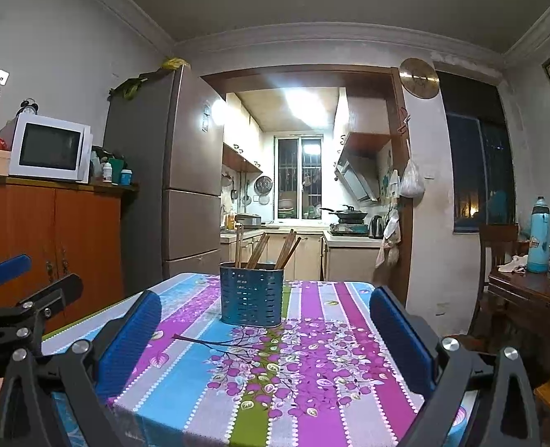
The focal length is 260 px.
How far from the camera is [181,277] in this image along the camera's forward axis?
95.4 cm

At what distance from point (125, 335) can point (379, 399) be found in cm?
36.4

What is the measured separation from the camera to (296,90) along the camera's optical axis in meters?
2.49

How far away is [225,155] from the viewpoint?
9.086 feet

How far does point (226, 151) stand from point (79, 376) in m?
2.71

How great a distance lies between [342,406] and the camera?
0.920 feet

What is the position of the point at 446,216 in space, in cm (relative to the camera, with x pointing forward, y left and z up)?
(151.9, -122.5, 4.6)

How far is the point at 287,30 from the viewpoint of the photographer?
5.347ft

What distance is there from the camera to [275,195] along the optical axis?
157.59 inches

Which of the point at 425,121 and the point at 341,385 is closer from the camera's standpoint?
the point at 341,385

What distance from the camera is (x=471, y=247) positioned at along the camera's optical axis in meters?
1.49

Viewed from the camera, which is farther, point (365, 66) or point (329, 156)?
point (329, 156)

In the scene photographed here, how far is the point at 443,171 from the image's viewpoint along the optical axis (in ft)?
4.97

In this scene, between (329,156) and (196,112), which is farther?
(329,156)

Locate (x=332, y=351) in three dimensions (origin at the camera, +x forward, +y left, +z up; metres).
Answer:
(0.443, -0.113, -0.247)

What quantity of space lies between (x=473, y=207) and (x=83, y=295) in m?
2.53

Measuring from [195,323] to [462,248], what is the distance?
6.036 ft

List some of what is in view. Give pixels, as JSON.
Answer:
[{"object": "cluttered dark dining table", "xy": [542, 295]}, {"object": "blue thermos", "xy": [539, 235]}]
